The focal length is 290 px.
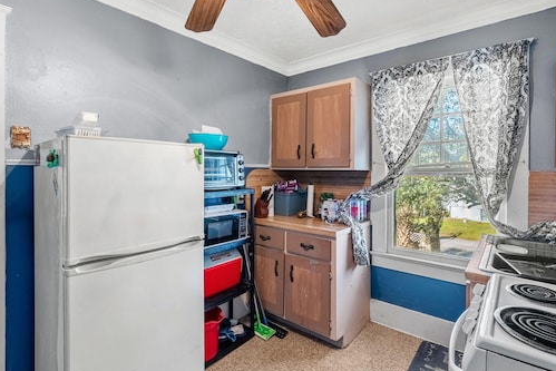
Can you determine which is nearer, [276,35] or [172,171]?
[172,171]

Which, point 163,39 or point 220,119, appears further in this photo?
point 220,119

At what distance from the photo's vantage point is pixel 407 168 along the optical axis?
244 cm

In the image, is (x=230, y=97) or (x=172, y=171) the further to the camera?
(x=230, y=97)

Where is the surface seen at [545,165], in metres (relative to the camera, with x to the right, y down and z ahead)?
(1.81, -0.14, 1.80)

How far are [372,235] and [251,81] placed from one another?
1903 millimetres

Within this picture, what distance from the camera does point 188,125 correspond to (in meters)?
2.40

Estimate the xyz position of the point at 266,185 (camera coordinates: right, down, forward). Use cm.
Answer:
(-10, -1, 305)

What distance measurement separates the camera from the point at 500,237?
1810 millimetres

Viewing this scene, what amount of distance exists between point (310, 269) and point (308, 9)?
1.82 metres

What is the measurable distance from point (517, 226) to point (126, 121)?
2836 mm

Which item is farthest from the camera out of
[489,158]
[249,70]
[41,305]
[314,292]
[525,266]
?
[249,70]

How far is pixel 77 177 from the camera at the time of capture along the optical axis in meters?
1.32

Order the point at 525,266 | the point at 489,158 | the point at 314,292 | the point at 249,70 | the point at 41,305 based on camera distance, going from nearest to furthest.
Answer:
the point at 525,266 → the point at 41,305 → the point at 489,158 → the point at 314,292 → the point at 249,70

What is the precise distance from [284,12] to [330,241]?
1.78 meters

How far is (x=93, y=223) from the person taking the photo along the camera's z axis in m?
1.37

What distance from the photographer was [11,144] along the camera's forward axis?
167 cm

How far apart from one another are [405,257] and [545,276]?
124 centimetres

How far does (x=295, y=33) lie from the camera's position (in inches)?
96.7

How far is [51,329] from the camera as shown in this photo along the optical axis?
58.0 inches

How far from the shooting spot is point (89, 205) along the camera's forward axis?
136cm

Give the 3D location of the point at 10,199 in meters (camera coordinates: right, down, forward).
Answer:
(-1.43, 0.07, 1.67)

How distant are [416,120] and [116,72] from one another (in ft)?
7.35
